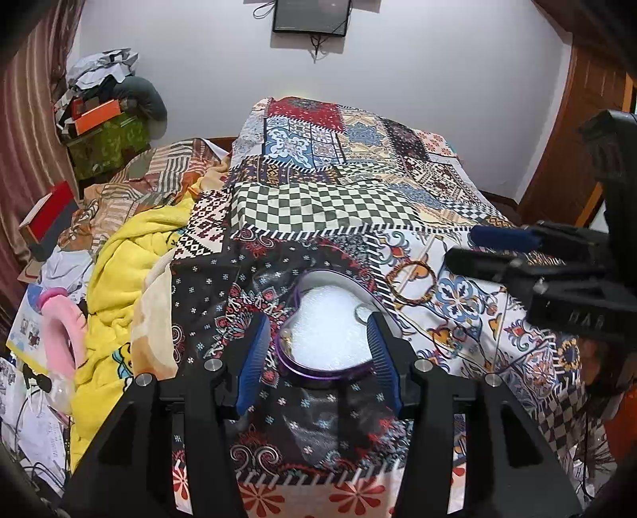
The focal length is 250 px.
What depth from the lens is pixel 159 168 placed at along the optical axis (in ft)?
2.542

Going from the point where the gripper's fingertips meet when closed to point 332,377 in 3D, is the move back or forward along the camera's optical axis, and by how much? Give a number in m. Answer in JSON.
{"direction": "forward", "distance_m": 0.029}

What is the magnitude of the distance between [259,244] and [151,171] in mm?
842

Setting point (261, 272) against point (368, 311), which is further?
point (261, 272)

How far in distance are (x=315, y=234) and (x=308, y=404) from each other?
195 mm

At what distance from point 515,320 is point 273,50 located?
1575 mm

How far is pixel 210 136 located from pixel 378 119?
1165mm

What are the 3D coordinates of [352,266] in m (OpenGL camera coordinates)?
(0.037, -0.011, -0.280)

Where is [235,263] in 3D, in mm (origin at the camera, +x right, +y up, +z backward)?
(-89, -7, -248)

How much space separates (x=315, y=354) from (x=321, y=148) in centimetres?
57.6

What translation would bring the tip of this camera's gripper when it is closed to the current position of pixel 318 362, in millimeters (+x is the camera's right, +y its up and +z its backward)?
(-1, -44, -40)

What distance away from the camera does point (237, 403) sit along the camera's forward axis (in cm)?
6.3

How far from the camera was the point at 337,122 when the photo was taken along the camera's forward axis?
2.284ft

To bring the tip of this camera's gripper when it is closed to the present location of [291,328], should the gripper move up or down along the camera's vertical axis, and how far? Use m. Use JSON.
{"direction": "down", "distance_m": 0.022}

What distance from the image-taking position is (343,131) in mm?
685

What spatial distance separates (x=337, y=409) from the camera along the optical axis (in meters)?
0.163

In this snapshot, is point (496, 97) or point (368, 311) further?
point (496, 97)

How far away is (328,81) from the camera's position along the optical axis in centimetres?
119.3

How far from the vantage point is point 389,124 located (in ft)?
2.472

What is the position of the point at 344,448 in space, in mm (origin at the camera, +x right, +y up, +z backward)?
(18, -141, -139)

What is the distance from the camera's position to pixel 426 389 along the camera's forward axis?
63 mm

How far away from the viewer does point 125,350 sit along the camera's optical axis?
23.3 cm

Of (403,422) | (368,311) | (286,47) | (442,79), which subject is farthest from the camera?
(442,79)

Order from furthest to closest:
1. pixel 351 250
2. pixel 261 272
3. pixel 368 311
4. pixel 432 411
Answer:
1. pixel 351 250
2. pixel 261 272
3. pixel 368 311
4. pixel 432 411

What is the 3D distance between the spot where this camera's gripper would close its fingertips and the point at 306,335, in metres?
0.066

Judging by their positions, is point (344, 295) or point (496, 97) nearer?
point (344, 295)

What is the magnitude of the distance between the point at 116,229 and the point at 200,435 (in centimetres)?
67.9
